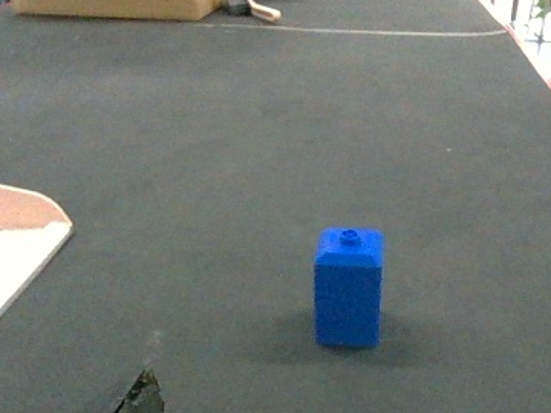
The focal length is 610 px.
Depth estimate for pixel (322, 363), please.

around 16 inches

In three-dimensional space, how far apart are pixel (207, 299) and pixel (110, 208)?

around 8 inches

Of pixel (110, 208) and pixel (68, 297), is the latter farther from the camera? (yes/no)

no

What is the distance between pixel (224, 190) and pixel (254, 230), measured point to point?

around 4 inches

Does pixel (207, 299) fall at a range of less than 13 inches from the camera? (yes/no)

no

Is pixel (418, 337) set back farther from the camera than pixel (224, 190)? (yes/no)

no

